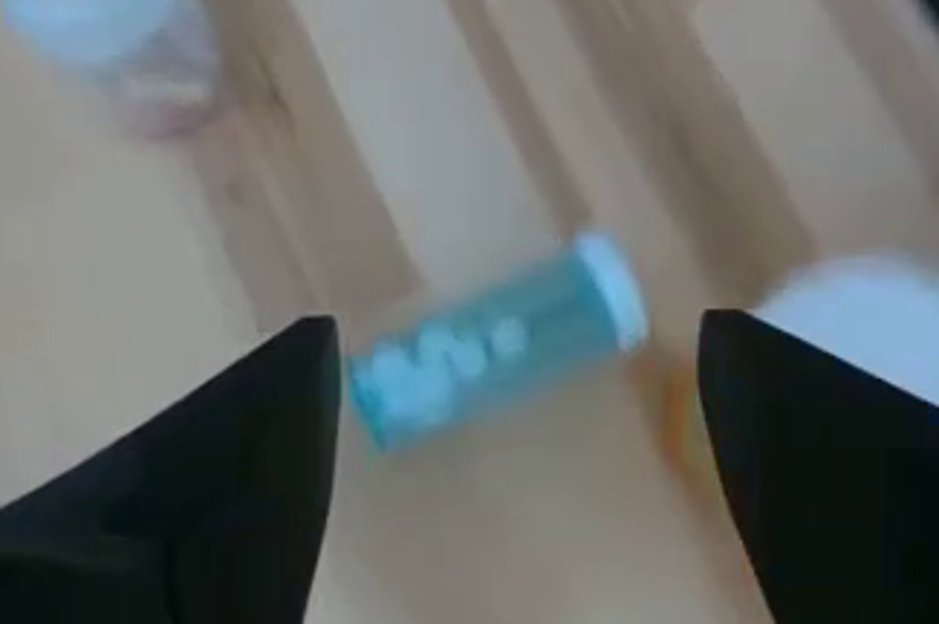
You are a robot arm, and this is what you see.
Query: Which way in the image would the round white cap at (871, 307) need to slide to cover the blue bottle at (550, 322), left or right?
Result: left
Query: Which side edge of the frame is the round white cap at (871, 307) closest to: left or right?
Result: right
